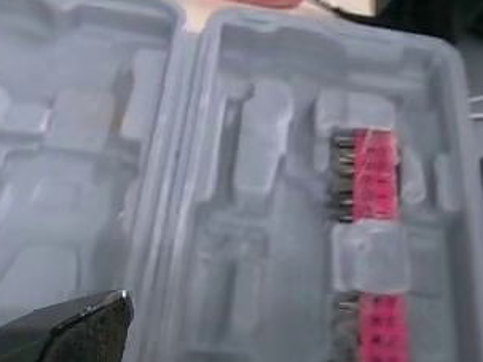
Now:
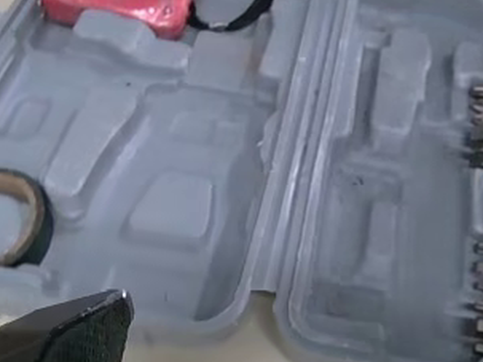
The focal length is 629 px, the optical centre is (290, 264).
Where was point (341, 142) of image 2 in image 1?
[204, 205]
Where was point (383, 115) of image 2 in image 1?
[245, 174]
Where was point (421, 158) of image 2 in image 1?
[284, 214]
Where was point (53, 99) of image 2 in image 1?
out of view
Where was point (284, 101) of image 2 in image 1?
[145, 166]
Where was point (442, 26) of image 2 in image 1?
[303, 68]
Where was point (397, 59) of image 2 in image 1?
[259, 113]
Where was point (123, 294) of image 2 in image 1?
on the gripper
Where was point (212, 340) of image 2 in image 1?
out of view
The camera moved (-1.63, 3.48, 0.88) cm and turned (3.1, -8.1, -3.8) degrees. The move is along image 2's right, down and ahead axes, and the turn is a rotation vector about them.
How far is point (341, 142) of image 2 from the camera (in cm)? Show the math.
Same point in image 1: (204, 205)
Lens distortion: small
Corrected for the turn = (204, 205) rotated by (-3.1, 8.1, 3.8) degrees = (296, 237)
Shift in y = 237 − 142 = 95 px
Pixels from centre = 237 − 264 = -27 px
Depth = (focal length × move down − pixels from centre × move ahead) / shift = (629 × 3.48 − (-27) × 0.88) / 95 = (2188.92 − (-23.76)) / 95 = 2212.68 / 95 = 23.3 cm
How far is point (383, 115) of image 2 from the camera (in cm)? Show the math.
Same point in image 1: (245, 174)
Lens distortion: small
Corrected for the turn = (245, 174) rotated by (-3.1, 8.1, 3.8) degrees = (339, 209)
Shift in y = 209 − 115 = 94 px
Pixels from centre = 209 − 264 = -55 px
Depth = (focal length × move down − pixels from centre × move ahead) / shift = (629 × 3.48 − (-55) × 0.88) / 94 = (2188.92 − (-48.4)) / 94 = 2237.32 / 94 = 23.8 cm
